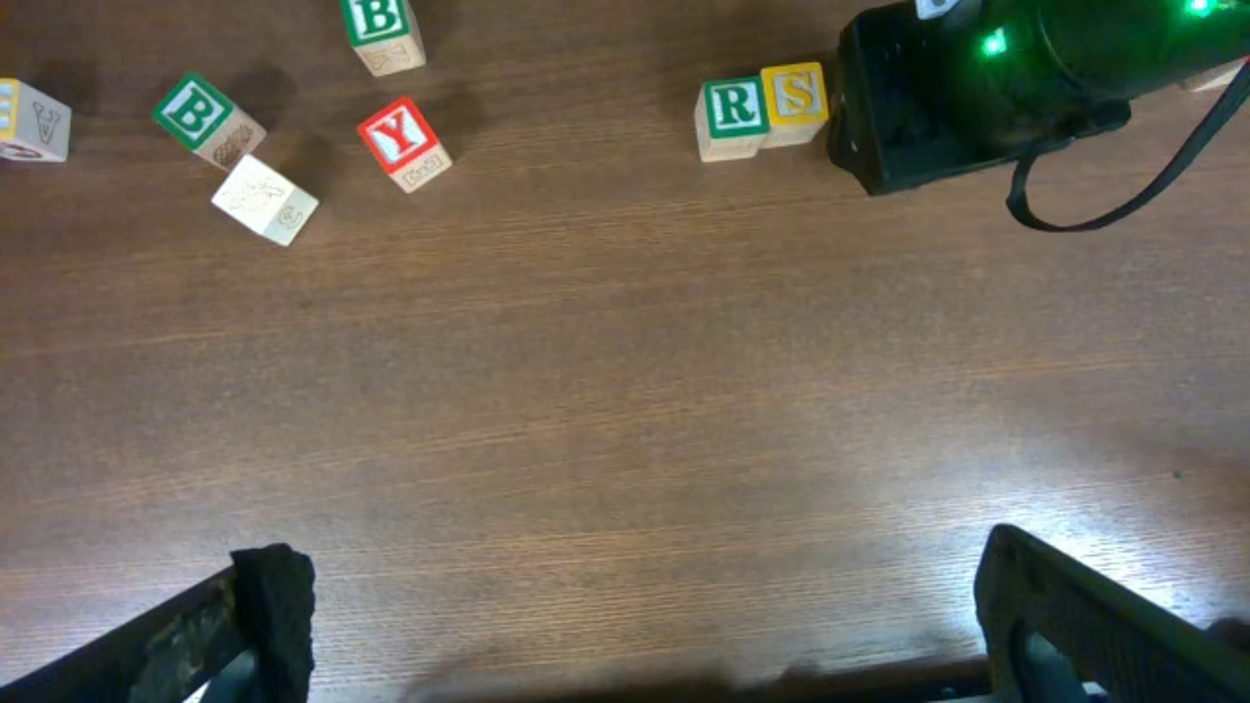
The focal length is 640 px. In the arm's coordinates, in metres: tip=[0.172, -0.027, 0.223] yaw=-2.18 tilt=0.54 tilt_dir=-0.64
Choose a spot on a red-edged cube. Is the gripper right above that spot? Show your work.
Red-edged cube: pixel (397, 133)
Where the gripper would land: (617, 453)
Error right in the picture ≈ -0.108 m
Error up in the picture ≈ 0.156 m
Picture right, in the arm's axes = (cos(yaw), sin(yaw)) = (cos(-2.18), sin(-2.18)) = (-0.572, -0.820)
Picture up, in the arm's axes = (-sin(yaw), cos(yaw)) = (0.820, -0.572)
Move = error right × picture right + error up × picture up = -0.108 × (-0.572, -0.820) + 0.156 × (0.820, -0.572) = (0.190, -0.001) m
Target = tip + move = (0.172, -0.027) + (0.190, -0.001) = (0.362, -0.028) m
Distance to move = √(0.190² + (-0.001)²) = 0.190 m
Lined up (within 0.02 m)? 0.190 ≥ 0.02, so no
